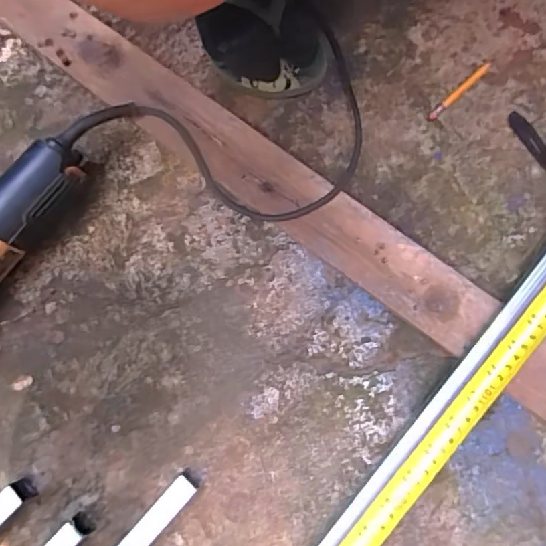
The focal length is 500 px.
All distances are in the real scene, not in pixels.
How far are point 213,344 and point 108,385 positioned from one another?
0.10 meters

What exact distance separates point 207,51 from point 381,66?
0.17 m

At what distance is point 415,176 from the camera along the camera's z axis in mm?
456

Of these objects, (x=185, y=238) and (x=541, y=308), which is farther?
(x=185, y=238)

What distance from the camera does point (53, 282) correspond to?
0.51 m

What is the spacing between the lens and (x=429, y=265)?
42.8cm

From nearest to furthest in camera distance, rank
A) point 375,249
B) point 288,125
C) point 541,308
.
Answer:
1. point 541,308
2. point 375,249
3. point 288,125

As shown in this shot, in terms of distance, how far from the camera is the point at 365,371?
0.44 meters

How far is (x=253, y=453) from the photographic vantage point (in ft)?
1.48

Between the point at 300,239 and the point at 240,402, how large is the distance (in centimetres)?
15.3

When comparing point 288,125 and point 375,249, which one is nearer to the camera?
point 375,249

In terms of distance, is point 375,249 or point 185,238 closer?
point 375,249

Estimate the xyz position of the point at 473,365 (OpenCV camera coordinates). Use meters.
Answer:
(0.161, 0.072, 0.381)

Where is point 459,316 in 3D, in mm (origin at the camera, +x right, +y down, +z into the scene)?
(164, 36, 417)

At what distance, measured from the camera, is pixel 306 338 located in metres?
0.46

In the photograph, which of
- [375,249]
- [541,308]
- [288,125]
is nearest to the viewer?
[541,308]

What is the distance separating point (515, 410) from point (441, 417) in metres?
0.09

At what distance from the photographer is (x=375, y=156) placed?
1.531ft

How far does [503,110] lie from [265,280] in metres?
0.28

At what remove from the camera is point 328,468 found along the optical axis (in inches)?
17.21

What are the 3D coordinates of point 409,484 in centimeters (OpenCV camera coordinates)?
(10.4, 15.5, 37.2)

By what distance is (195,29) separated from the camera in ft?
1.68

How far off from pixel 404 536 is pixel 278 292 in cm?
23.0
